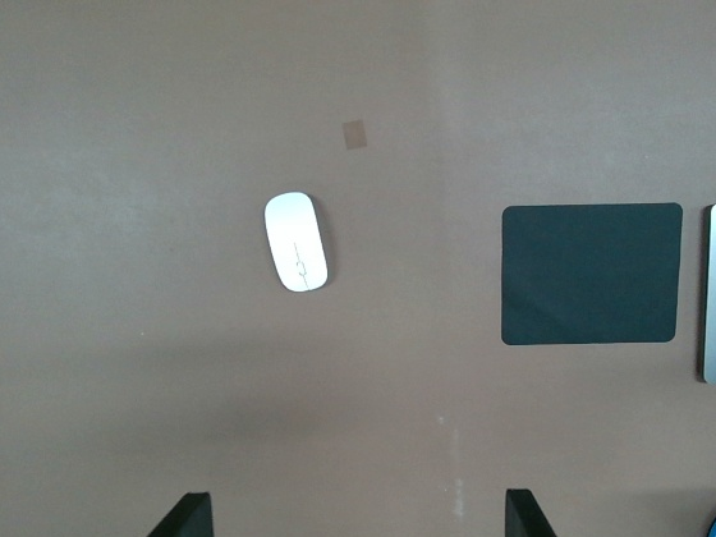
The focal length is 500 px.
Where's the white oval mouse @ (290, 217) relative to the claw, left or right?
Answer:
Left
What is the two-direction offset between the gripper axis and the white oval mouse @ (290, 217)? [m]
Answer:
Left by 0.106 m, up by 0.134 m
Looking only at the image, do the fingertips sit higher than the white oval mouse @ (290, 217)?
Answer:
No
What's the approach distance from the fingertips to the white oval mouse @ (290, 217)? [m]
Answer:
0.413 m
